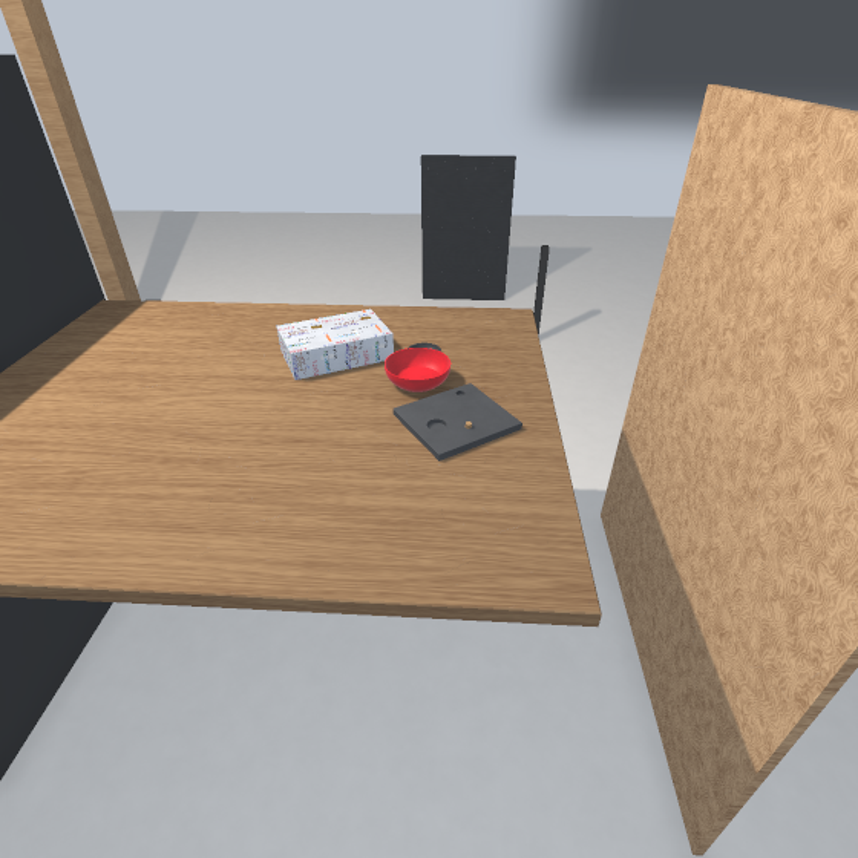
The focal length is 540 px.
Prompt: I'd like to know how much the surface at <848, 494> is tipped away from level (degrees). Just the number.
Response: 90

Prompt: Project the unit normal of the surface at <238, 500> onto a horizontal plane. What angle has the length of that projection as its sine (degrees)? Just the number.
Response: 0

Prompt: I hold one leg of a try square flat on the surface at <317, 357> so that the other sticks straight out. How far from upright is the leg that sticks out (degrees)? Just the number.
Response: 89

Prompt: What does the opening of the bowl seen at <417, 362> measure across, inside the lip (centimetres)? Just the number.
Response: 13.4

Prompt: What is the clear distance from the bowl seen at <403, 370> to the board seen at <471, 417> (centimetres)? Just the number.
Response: 2.0

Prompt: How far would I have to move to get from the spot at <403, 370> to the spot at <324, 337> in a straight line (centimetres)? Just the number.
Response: 18.7

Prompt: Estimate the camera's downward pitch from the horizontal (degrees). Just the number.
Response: 36

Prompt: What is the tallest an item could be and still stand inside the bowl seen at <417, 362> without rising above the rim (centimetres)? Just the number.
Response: 3.7

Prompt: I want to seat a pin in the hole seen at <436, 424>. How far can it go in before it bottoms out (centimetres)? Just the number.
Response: 0.8

